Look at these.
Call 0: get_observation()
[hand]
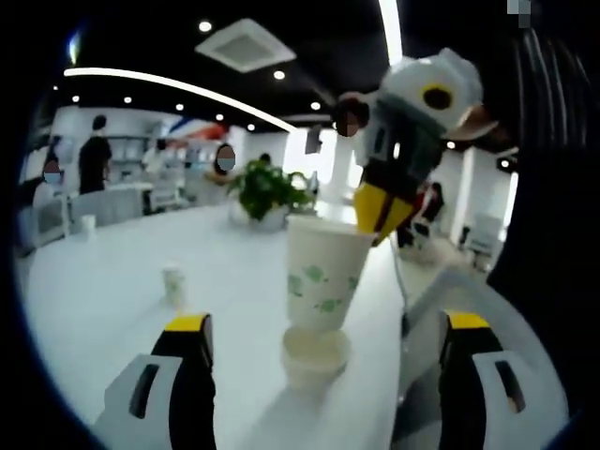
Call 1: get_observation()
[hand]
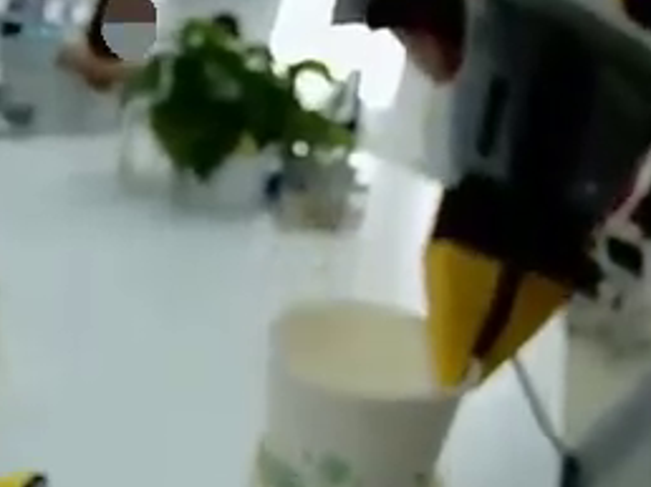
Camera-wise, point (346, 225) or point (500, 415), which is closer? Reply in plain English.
Of point (346, 225) and point (500, 415), the camera is closer to point (500, 415).

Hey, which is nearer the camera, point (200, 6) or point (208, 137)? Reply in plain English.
Between point (208, 137) and point (200, 6), the nearer to the camera turns out to be point (208, 137).

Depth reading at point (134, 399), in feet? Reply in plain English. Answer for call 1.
Point (134, 399) has a depth from the camera of 1.2 feet.

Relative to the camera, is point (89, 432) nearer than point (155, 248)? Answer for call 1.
Yes.

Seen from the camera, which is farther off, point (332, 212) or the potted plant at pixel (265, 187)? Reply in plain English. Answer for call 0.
Of point (332, 212) and the potted plant at pixel (265, 187), the more distant from the viewpoint is point (332, 212).

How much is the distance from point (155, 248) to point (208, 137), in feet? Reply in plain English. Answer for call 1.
In the real scene, point (155, 248) and point (208, 137) are separated by 0.7 feet, point to point.

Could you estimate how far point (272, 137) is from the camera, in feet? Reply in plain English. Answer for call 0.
Judging by eye, point (272, 137) is 17.9 feet from the camera.

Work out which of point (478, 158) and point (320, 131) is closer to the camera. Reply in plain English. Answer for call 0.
Of point (478, 158) and point (320, 131), nearest the camera position is point (320, 131).

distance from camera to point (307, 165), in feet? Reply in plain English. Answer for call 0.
Seen from the camera, point (307, 165) lies at a depth of 17.4 feet.

